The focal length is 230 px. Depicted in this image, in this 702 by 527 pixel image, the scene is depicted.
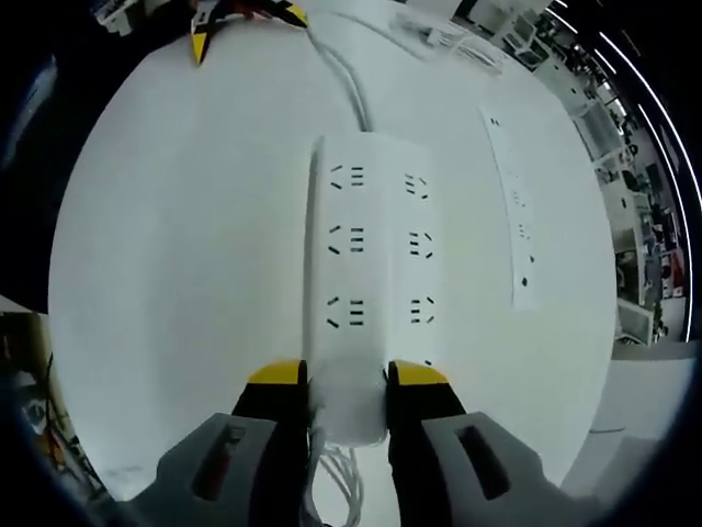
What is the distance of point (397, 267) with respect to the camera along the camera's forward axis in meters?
0.147

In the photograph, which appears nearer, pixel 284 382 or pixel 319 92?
pixel 284 382

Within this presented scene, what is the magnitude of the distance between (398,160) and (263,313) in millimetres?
150

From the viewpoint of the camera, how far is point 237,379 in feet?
0.473

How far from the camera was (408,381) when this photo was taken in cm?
8.8

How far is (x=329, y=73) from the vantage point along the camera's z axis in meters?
0.201

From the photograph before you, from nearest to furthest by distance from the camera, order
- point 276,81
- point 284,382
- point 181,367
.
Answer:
point 284,382
point 181,367
point 276,81

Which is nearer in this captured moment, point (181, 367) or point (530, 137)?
point (181, 367)

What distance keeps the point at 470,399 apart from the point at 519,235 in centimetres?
18.8

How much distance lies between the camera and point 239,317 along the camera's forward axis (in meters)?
0.152

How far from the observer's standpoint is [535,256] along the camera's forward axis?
0.221 metres

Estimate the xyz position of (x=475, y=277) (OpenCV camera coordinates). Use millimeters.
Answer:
(117, 15, 195)

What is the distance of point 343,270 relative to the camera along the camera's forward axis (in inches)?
5.65

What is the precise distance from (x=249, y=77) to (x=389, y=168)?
7.93 inches

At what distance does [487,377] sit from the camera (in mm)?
185

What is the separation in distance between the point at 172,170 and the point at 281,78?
0.150m

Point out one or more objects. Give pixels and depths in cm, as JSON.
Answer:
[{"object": "wide white power strip", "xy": [373, 253], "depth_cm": 14.5}, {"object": "slim white power strip", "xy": [516, 209], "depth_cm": 22.3}, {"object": "round white table", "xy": [176, 253], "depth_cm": 14.7}]

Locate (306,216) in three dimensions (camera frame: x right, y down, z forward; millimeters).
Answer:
(-33, -34, 172)
